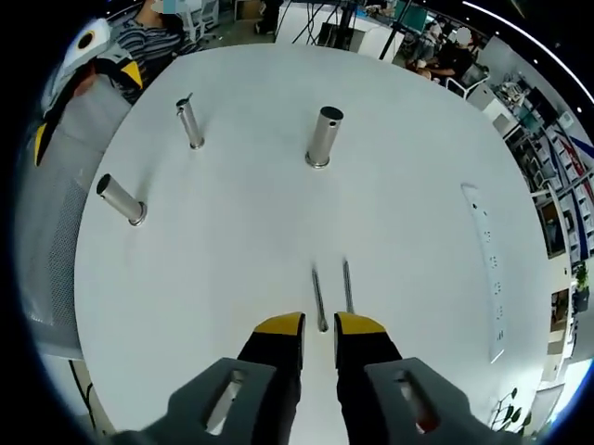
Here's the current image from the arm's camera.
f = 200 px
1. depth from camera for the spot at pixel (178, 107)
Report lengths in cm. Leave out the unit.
12.4
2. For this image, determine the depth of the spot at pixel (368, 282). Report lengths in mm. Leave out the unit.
161
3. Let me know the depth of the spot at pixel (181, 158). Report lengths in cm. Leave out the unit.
17.4
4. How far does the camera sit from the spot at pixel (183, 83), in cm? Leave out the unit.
22.7
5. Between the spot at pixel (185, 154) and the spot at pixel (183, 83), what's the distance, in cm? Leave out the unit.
20.6
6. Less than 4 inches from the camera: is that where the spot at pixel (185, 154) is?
no
